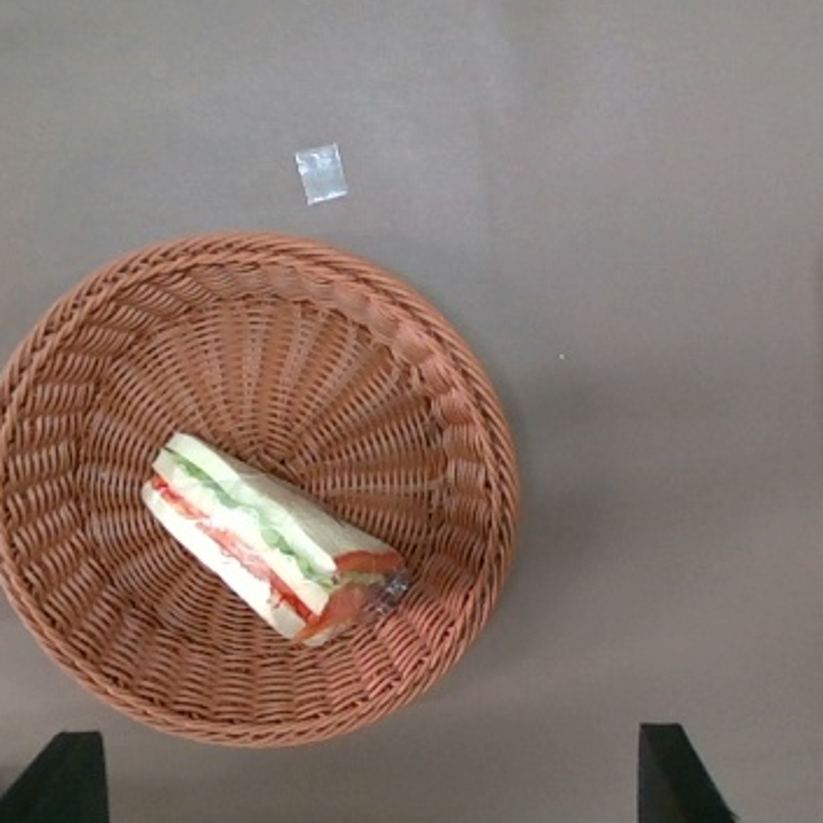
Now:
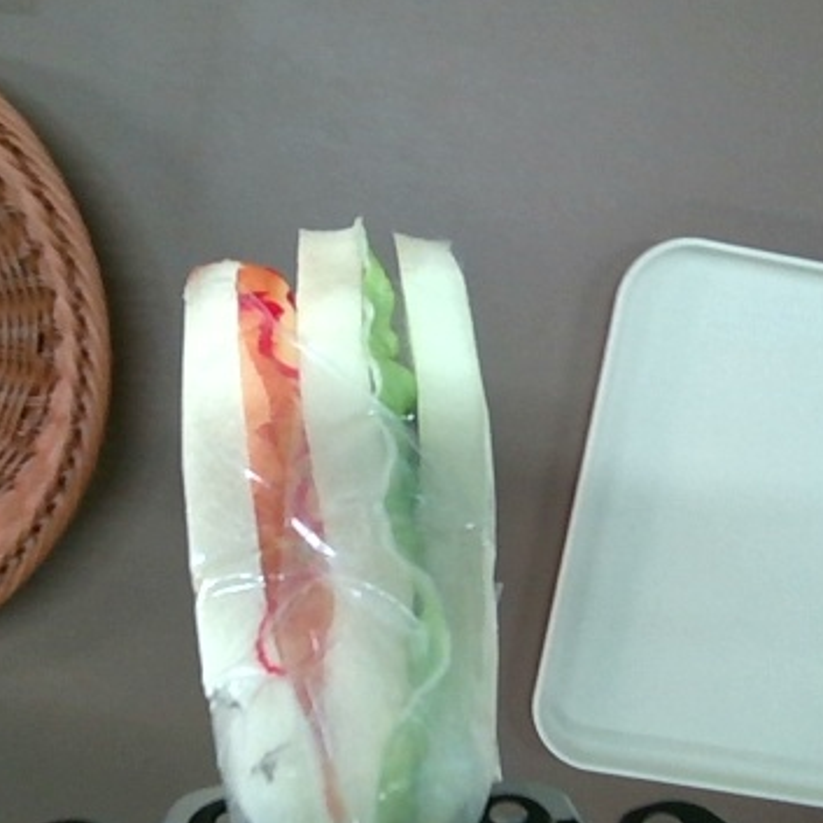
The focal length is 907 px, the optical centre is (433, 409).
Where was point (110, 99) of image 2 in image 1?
[423, 239]
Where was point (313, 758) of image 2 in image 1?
moved
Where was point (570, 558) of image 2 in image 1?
out of view
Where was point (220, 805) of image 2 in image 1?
on the gripper
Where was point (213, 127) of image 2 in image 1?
[505, 235]
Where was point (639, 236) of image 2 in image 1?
out of view
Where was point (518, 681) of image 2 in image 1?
out of view
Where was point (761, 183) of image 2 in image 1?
out of view
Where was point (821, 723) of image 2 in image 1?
out of view
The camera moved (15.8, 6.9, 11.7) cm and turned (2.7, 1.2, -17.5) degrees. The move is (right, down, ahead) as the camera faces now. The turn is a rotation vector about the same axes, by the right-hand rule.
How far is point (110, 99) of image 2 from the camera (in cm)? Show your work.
Same point in image 1: (423, 239)
Lens distortion: small
With the camera's turn undone = (423, 239) rotated by (-2.7, -1.2, 17.5) degrees = (449, 284)
Shift in x = 449 − 110 = 339 px
Pixels from centre = 449 − 433 = 16 px
Depth = (focal length × move right − pixels from centre × move ahead) ÷ shift = (907 × 15.8 − 16 × 11.7) ÷ 339 = (14330.6 − 187.2) ÷ 339 = 14143.4 ÷ 339 = 41.7 cm
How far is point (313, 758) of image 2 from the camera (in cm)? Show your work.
Same point in image 1: it moved, so can't triangulate
Depth ≈ 10.9 cm
